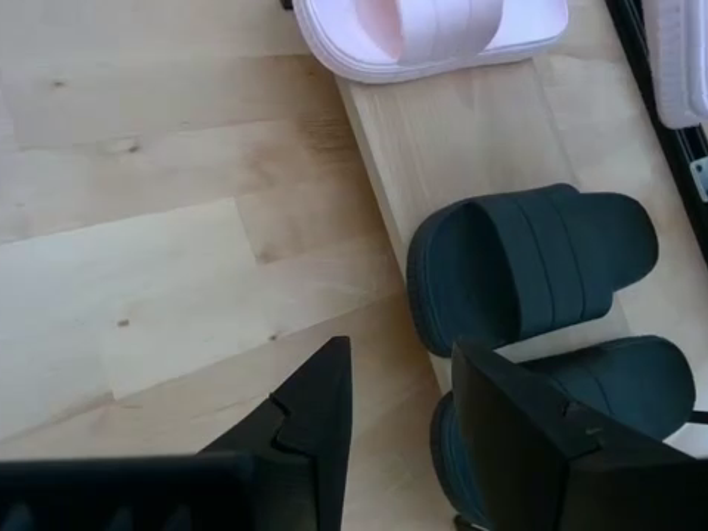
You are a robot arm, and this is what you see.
1. what is distance between pixel [73, 407] and pixel [101, 129]
(in millimetres) No need to be exact.
152
2. what is distance between pixel [524, 75] and pixel [646, 294]
(in millimetres) No need to be exact.
268
3. what is distance between pixel [677, 342] and pixel [81, 344]
(in millimetres) No need to be exact.
548
4. Can you tell me which is farther away, pixel [646, 294] or pixel [524, 75]?
pixel [646, 294]
5. What depth would a depth sensor at the camera report for pixel [587, 130] in millimetres? No need to be exact.
503
6. hey which is further back, pixel [677, 342] or pixel [81, 344]
pixel [677, 342]
7. Find the distance between pixel [73, 407] and the camera. (in millimetres) No need to be exact.
236
8. Pixel [101, 129]: less than 100 mm from camera? Write 1 for yes and 0 for no.
0
